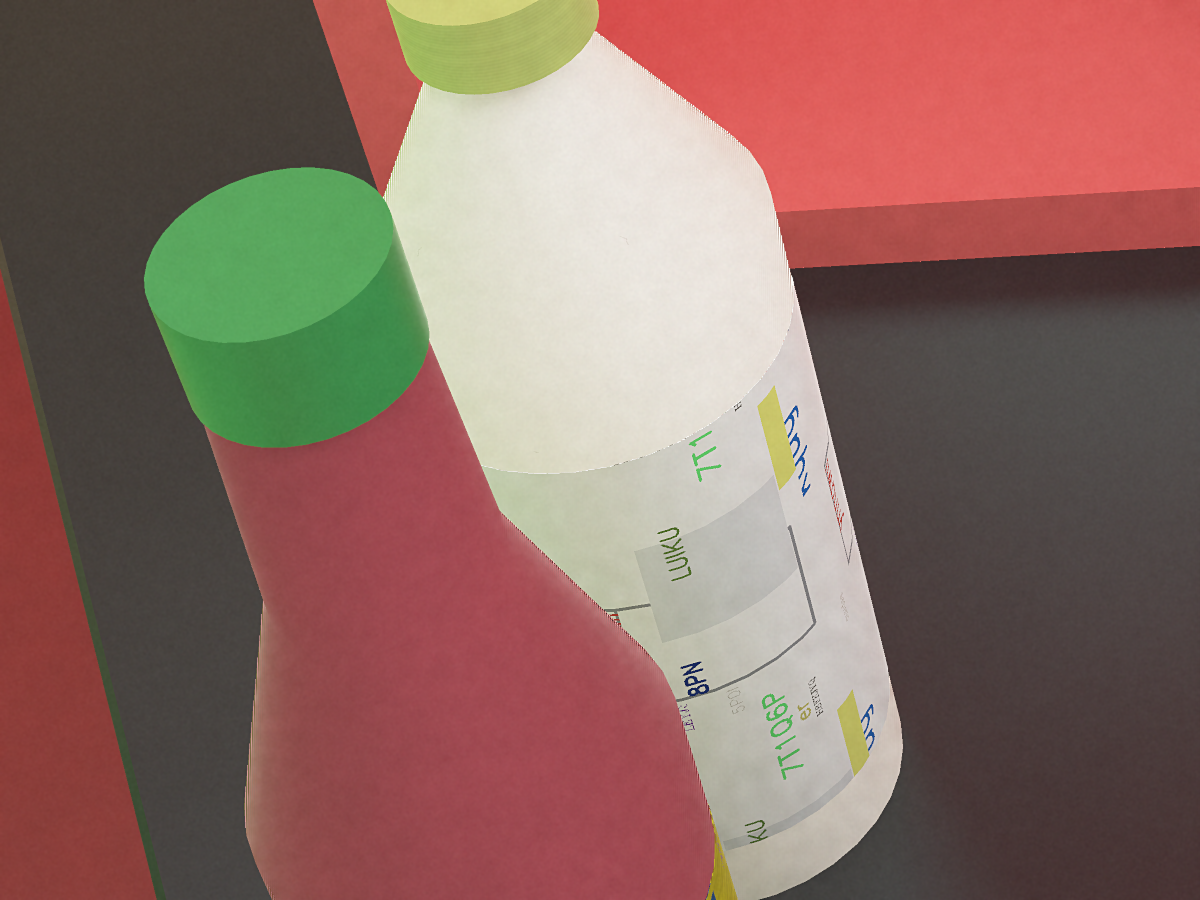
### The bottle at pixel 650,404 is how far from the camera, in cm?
Looking through the camera, the bottle at pixel 650,404 is about 56.0 cm away.

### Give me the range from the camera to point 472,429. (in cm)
Relative to the camera, point 472,429 sits at a depth of 56.7 cm.

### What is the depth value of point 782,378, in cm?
As far as I can tell, point 782,378 is 57.9 cm from the camera.

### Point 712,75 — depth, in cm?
Point 712,75 appears at a camera distance of 78.2 cm.

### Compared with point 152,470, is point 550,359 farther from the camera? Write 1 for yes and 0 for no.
0

